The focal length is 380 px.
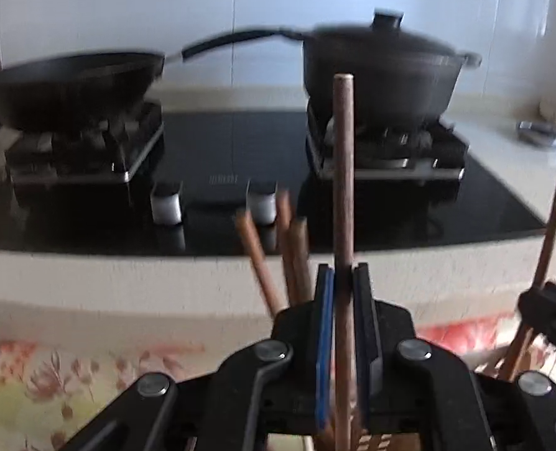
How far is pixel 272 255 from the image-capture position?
1.217ft

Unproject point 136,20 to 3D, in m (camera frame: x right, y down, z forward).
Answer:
(-0.321, -0.419, 0.698)

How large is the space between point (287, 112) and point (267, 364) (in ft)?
2.30

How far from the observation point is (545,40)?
720mm

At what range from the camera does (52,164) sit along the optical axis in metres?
0.48

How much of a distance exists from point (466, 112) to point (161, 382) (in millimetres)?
918

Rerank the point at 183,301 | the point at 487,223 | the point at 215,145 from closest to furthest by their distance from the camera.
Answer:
the point at 183,301 < the point at 487,223 < the point at 215,145

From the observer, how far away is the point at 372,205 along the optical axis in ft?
1.45

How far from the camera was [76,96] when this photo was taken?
39.6 cm

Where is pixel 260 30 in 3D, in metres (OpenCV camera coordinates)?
(-0.036, -0.296, 0.538)

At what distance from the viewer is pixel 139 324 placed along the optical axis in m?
0.31

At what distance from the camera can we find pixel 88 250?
36.9 centimetres

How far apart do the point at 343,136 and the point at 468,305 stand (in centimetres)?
28.3

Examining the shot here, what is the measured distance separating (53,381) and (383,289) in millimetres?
354

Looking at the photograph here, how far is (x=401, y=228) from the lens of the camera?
0.41 metres

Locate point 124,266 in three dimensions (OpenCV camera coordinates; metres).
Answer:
(-0.151, 0.042, 0.354)

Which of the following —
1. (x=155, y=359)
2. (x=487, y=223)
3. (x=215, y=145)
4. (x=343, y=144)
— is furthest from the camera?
(x=215, y=145)

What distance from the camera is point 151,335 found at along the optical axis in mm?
320

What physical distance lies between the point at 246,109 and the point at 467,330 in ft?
1.92

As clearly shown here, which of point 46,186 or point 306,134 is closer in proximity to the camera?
point 46,186

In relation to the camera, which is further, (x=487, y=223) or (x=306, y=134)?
(x=306, y=134)

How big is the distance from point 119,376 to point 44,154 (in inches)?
12.64

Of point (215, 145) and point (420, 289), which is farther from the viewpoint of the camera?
point (215, 145)
